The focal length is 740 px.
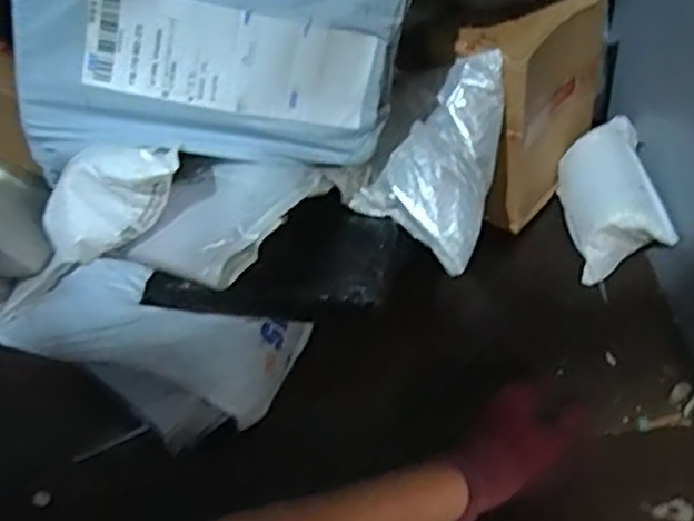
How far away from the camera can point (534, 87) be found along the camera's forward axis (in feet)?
2.228

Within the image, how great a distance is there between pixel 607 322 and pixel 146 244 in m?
0.445

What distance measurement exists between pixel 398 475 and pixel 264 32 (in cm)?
32.9

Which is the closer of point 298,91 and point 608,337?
point 298,91

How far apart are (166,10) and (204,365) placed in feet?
0.961

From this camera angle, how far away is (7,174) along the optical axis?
2.273 ft

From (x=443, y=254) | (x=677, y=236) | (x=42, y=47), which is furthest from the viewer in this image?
(x=677, y=236)

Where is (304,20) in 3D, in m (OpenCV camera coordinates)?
(-0.031, -0.177, 0.547)

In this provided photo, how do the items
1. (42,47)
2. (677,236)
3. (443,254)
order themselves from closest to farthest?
(42,47) < (443,254) < (677,236)

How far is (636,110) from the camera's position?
0.766 metres

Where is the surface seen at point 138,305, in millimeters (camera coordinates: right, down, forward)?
(-181, 39, 654)

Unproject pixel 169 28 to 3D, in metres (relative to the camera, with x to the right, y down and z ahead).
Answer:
(-0.128, -0.167, 0.541)

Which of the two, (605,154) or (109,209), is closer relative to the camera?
(109,209)

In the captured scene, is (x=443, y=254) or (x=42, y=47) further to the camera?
(x=443, y=254)

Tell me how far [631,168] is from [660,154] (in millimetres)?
38

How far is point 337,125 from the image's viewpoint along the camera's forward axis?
23.41 inches

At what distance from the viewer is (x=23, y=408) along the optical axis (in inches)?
28.04

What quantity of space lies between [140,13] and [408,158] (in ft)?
0.794

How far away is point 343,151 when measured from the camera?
605 millimetres

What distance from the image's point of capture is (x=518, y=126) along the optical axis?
67.9cm

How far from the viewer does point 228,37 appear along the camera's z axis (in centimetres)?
54.5

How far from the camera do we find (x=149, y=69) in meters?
0.552

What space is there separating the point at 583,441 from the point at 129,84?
0.469 metres
